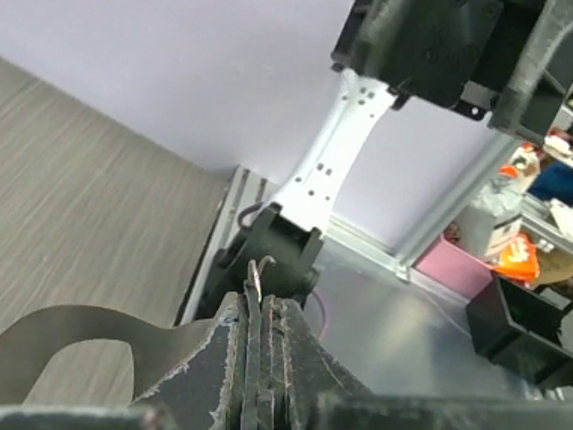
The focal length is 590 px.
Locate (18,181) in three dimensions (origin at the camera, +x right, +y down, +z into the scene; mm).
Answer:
(-291, -37, 634)

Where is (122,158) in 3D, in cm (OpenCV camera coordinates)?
(-21.2, -7.3, 76.2)

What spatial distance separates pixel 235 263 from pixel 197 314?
0.105m

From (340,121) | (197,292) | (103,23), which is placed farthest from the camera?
(103,23)

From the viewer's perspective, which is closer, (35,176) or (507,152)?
(35,176)

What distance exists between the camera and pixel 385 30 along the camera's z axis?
0.205 m

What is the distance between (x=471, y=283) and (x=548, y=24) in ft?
2.506

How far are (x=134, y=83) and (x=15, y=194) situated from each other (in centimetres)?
27.7

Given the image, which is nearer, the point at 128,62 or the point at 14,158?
the point at 14,158

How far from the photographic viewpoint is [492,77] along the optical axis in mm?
257

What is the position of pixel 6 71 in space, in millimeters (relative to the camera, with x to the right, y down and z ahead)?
(-367, -188, 769)

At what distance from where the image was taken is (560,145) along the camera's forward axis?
128.7cm

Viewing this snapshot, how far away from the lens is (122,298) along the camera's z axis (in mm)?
591

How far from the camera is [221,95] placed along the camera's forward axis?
834mm

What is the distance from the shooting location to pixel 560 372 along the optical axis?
2.758 ft

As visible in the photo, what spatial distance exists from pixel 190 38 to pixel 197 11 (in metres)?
0.037

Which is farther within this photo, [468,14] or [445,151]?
[445,151]

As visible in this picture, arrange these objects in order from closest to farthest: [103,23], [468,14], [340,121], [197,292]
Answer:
[468,14] → [340,121] → [197,292] → [103,23]

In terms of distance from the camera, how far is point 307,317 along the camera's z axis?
0.715 meters

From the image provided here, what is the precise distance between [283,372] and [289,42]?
73.7 centimetres

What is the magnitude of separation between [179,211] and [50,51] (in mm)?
301

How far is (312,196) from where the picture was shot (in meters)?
0.569

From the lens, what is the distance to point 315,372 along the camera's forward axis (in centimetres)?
9.2
